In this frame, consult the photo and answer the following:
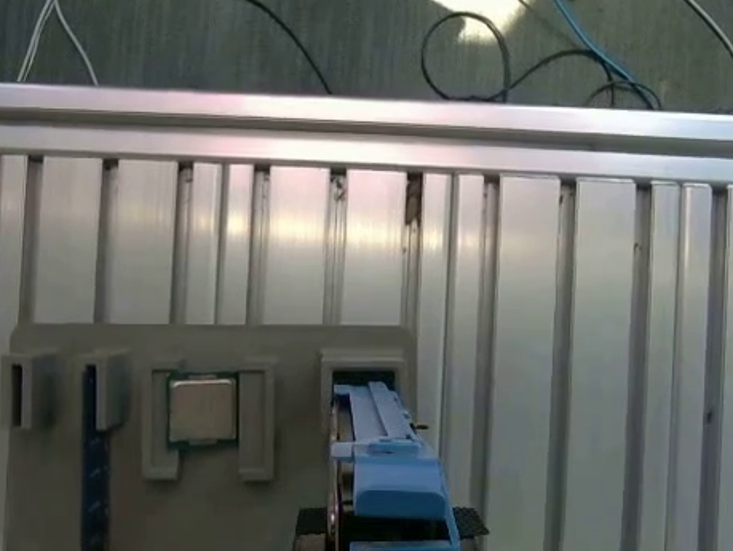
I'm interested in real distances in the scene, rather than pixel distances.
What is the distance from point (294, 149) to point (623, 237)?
0.178m

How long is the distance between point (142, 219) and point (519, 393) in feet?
0.709

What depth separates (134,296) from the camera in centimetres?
32.5

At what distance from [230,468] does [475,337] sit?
0.141 m

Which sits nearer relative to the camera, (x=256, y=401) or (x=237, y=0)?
(x=256, y=401)

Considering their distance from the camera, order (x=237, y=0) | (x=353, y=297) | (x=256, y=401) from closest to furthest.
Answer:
(x=256, y=401) → (x=353, y=297) → (x=237, y=0)

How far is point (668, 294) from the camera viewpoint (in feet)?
1.102

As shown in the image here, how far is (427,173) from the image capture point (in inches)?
13.16

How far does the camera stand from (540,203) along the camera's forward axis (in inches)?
13.19

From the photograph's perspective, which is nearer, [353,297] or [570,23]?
[353,297]

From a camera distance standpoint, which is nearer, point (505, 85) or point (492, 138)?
point (492, 138)

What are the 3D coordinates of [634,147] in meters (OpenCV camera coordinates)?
(0.142, -0.068, 0.342)

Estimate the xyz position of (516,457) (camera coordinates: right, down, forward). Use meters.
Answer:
(0.078, 0.094, 0.328)

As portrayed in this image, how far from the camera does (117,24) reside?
3.868 ft

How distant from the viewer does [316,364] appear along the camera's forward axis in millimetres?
317

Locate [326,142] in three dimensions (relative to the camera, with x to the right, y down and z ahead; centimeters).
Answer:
(-2.1, -6.9, 33.3)

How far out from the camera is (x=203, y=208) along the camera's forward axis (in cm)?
32.9

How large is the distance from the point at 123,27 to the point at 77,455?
107.7 centimetres

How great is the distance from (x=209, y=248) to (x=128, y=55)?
1.006 metres

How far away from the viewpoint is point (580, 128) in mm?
335

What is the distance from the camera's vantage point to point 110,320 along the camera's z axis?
0.324 m

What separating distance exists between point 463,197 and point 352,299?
0.259 ft

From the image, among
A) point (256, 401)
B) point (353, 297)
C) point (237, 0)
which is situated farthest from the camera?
point (237, 0)
